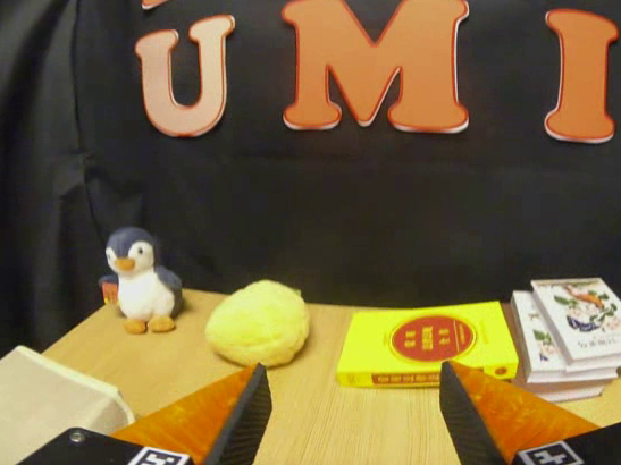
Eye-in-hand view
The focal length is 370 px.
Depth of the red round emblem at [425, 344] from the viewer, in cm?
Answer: I'd estimate 48.3 centimeters.
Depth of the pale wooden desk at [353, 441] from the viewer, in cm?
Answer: I'd estimate 38.3 centimeters.
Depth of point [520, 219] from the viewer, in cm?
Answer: I'd estimate 61.3 centimeters.
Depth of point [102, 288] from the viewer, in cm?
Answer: I'd estimate 61.8 centimeters.
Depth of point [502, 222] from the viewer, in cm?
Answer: I'd estimate 62.7 centimeters.
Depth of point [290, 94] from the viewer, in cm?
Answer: I'd estimate 67.1 centimeters.
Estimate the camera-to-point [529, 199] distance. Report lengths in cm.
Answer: Looks like 59.5 centimeters.
